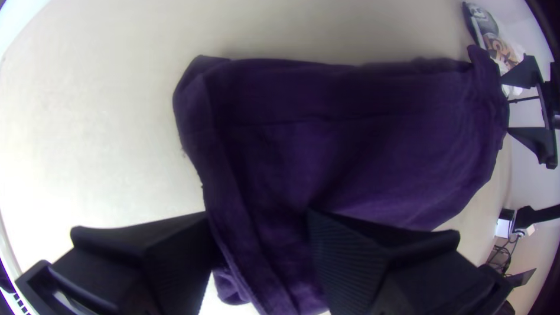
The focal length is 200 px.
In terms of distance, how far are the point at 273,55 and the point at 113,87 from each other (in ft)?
0.382

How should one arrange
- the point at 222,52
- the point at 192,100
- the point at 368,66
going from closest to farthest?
the point at 192,100 < the point at 222,52 < the point at 368,66

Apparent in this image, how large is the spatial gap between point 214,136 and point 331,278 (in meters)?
0.087

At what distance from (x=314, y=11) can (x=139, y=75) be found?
14.6 cm

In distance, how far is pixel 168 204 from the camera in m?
0.111

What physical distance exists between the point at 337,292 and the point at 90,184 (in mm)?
164

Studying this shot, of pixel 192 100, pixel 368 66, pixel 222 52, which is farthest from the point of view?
pixel 368 66

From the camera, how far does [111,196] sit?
10.0 cm

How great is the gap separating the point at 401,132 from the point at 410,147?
0.013 metres

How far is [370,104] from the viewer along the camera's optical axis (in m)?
0.125

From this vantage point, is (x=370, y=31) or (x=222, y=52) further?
(x=370, y=31)

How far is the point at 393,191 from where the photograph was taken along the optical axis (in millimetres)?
120

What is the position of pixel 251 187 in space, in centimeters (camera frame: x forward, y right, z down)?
(9.8, -1.4, 1.5)

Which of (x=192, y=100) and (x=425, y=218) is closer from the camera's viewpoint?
(x=192, y=100)

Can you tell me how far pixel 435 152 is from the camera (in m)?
0.126

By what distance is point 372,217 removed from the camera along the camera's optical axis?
119mm

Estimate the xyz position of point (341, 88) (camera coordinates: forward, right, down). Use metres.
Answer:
(0.122, 0.040, -0.044)

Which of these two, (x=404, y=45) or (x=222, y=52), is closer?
(x=222, y=52)

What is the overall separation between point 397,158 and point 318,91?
0.227 feet

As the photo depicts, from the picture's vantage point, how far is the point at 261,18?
0.417 feet

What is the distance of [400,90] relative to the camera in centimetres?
13.0

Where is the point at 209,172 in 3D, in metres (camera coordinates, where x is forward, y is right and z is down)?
(0.092, -0.033, 0.007)

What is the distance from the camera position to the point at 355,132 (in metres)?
0.120
